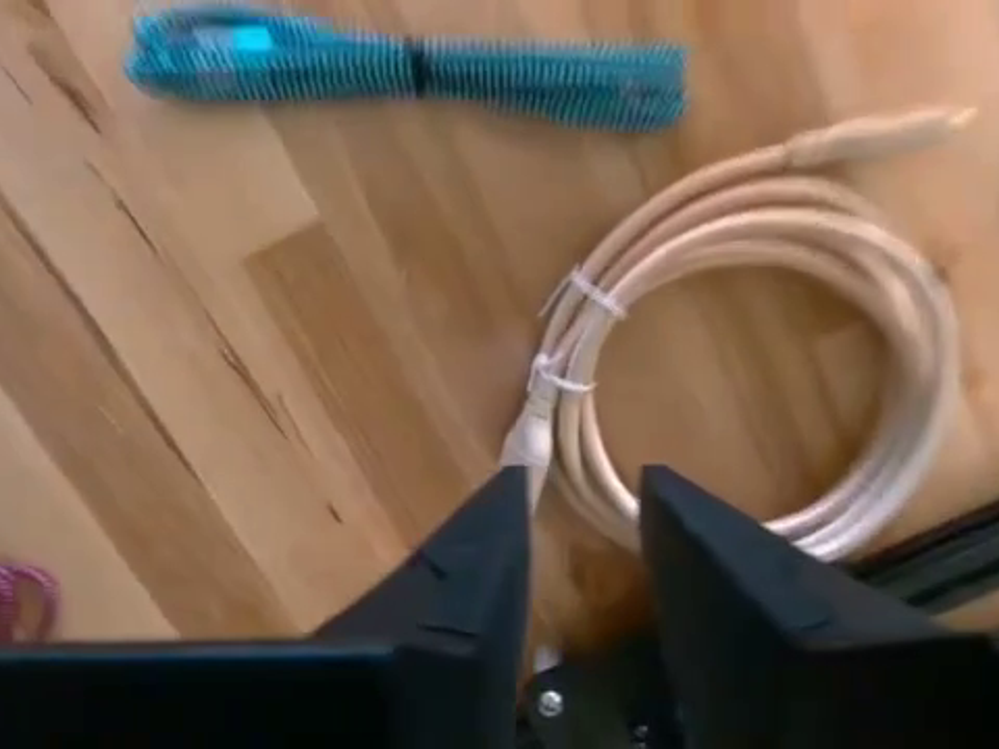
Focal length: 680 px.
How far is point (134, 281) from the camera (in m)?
0.233
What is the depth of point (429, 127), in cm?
22.2
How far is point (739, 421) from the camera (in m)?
0.249
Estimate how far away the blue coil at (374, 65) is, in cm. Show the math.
Physical span ~ 17.0 cm
Edges: (133, 48), (683, 87)
Span in the image = sqrt((683 - 133)**2 + (87 - 48)**2) = 551 px
Distance = focal length * physical span / span in the image = 680 * 17.0 / 551 = 21.0 cm
